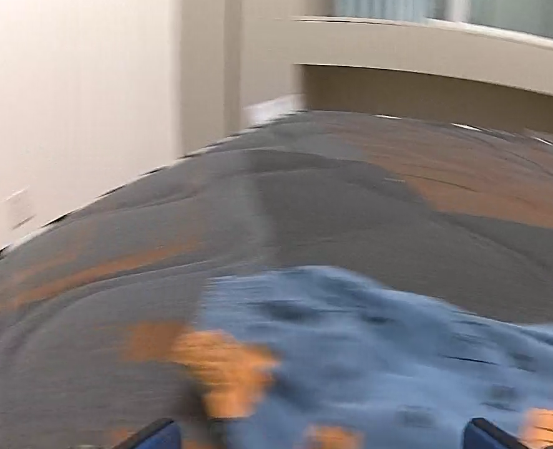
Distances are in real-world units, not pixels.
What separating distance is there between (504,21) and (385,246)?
237.4 cm

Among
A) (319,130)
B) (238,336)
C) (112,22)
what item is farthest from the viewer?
(112,22)

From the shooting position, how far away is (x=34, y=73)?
1295 millimetres

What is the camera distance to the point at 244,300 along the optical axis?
242 millimetres

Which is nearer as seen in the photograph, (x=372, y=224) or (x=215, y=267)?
(x=215, y=267)

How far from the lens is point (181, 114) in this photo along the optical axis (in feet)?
6.745

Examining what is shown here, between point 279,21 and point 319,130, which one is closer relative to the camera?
point 319,130

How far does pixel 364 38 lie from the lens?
1717 mm

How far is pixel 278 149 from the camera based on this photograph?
806mm

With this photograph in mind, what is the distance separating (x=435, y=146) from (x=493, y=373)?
0.758m

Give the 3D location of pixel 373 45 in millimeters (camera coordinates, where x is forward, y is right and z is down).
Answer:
(1717, 356, -717)

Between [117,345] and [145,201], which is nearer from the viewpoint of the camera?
[117,345]

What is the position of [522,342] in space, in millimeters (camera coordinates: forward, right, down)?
(230, 137, 63)

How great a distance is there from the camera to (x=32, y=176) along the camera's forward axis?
1.362m

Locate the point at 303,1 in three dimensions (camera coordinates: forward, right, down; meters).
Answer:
(1.810, 0.088, -0.948)

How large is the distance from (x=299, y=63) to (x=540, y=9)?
1.483 meters

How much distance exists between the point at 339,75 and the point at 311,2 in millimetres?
385

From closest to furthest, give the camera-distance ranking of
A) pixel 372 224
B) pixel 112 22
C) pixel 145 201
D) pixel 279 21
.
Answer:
pixel 372 224
pixel 145 201
pixel 112 22
pixel 279 21

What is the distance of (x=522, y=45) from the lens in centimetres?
152.4

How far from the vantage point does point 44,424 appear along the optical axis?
194mm

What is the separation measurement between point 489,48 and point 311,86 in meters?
0.792

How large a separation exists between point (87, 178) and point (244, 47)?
823 mm

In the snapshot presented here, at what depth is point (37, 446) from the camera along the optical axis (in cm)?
18.1
